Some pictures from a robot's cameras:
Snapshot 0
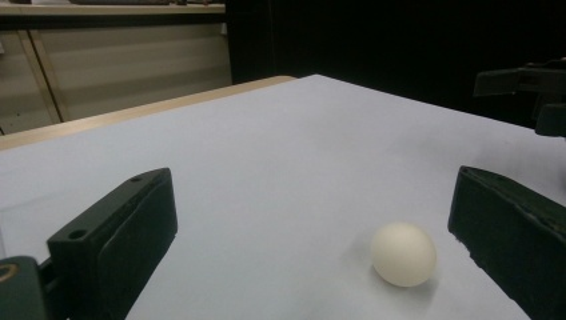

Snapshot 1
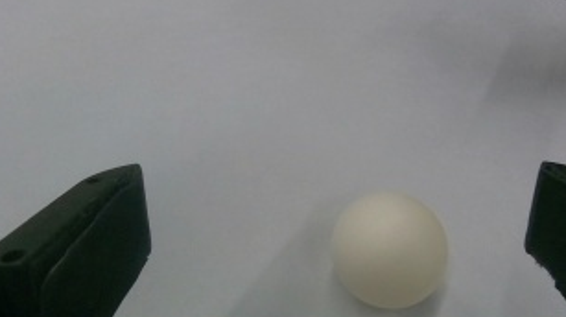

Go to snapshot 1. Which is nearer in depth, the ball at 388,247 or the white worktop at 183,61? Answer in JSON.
{"value": "ball"}

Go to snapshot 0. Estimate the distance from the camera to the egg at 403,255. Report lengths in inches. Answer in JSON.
{"value_in": 6.9}

